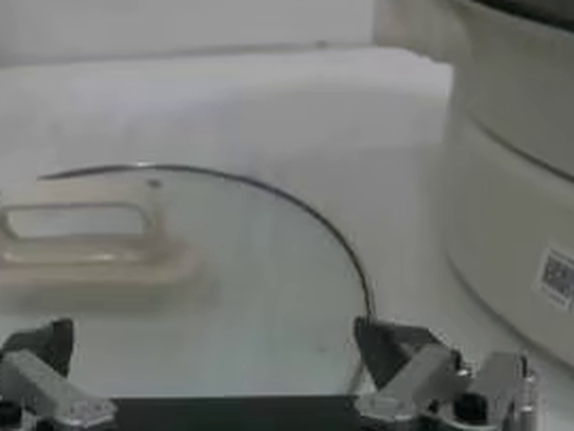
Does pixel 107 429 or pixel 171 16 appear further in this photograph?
pixel 171 16

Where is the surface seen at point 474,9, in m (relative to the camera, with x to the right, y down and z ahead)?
(0.071, -0.080, 0.279)

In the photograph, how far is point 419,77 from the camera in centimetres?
59.7

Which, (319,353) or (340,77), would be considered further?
(340,77)

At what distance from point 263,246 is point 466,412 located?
23.0cm

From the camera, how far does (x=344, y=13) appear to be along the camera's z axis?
2.169 ft

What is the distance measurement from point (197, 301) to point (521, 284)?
0.488 ft

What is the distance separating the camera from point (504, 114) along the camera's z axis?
29.1 centimetres

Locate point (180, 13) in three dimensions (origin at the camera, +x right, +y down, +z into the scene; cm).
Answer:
(-10.3, -19.4, 65.8)

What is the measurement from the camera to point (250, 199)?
435mm

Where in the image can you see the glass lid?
(75, 301)

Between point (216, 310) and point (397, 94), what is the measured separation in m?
0.289

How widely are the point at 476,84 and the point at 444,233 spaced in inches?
3.57

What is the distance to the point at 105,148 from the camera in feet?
1.678

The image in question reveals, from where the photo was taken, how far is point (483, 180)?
1.036ft

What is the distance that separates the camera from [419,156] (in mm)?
482

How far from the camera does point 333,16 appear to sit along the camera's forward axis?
66.2 cm

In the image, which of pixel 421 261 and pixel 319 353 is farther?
pixel 421 261
